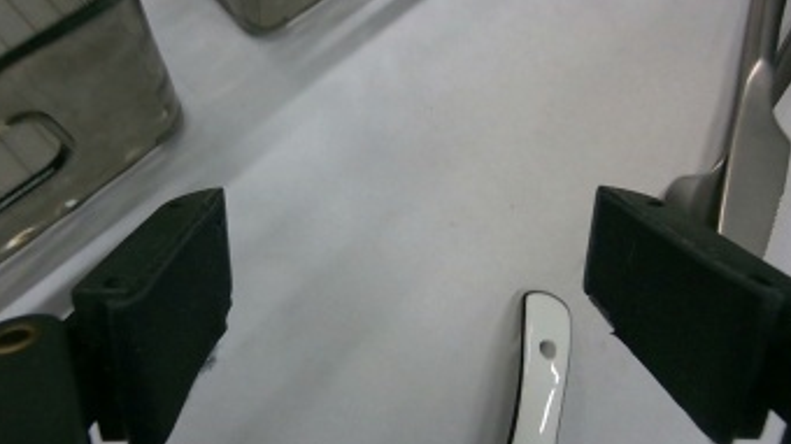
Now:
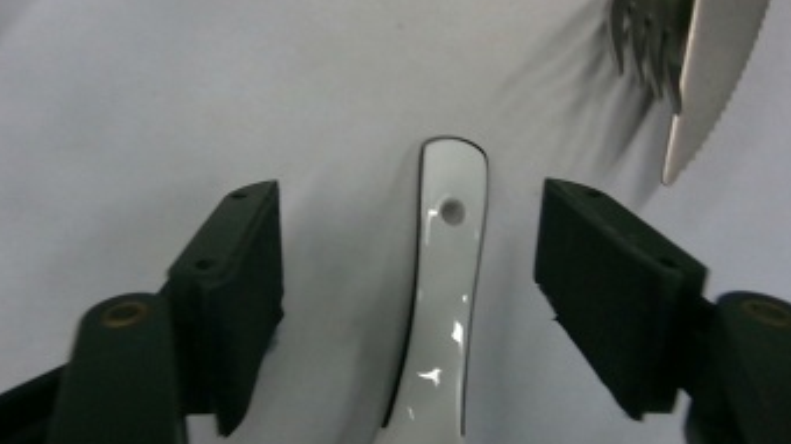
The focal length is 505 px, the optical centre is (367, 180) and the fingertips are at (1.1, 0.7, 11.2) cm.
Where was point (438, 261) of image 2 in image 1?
[535, 386]
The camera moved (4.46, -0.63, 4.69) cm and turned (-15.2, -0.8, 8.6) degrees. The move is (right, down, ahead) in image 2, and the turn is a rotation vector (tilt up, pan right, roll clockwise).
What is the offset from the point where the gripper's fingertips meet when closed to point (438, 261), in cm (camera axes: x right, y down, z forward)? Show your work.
Match in image 1: (535, 386)
Lens distortion: small
Without the rotation = (535, 386) rotated by (15.2, 0.8, -8.6) degrees = (550, 217)
Shift in x = 550 - 438 = 112 px
Pixels from centre = 550 - 367 = 183 px
Depth = (focal length * move right - pixels from centre * move ahead) / shift = (505 * 4.46 - 183 * 4.69) / 112 = (2252.3 - 858.27) / 112 = 1394.03 / 112 = 12.4 cm
Right of the camera = (x - centre x) * depth / focal length = (438 - 367) * 12.4 / 505 = 1.7 cm
Down from the camera = (y - centre y) * depth / focal length = (261 - 180) * 12.4 / 505 = 2.0 cm
From the fingertips = (right, down, depth) - fingertips = (1.7, 2.0, 12.4) - (1.1, 0.7, 11.2) = (0.6, 1.3, 1.2) cm
Between the fingers? maybe
